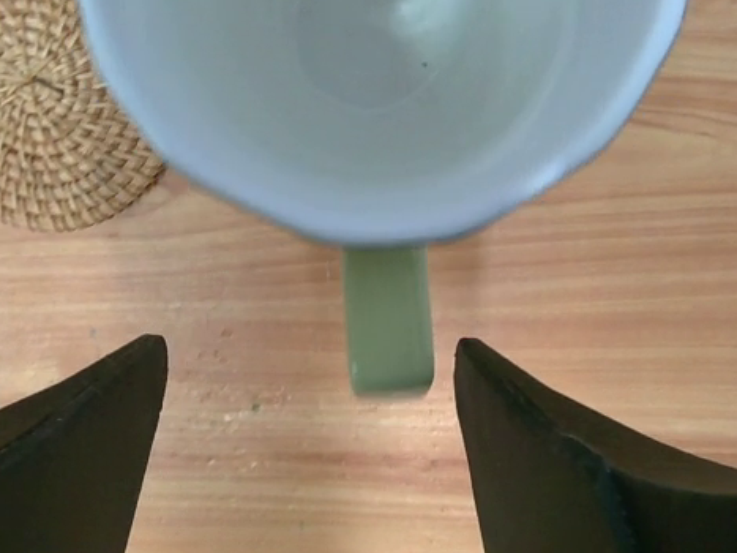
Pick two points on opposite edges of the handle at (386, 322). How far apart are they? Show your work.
Actual size ~ 1.4 cm
Opposite edges: (348, 324), (430, 320)
Size in the image = sqrt((430 - 348)**2 + (324 - 320)**2) = 82 px
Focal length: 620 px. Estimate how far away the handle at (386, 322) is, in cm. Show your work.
Depth = focal length * actual size / size in the image = 620 * 1.4 / 82 = 10.6 cm
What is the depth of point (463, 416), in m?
0.14
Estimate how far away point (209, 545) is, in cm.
24.9
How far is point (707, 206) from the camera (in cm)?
20.4
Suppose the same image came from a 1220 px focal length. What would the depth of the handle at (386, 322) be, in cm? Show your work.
Depth = focal length * actual size / size in the image = 1220 * 1.4 / 82 = 20.8 cm
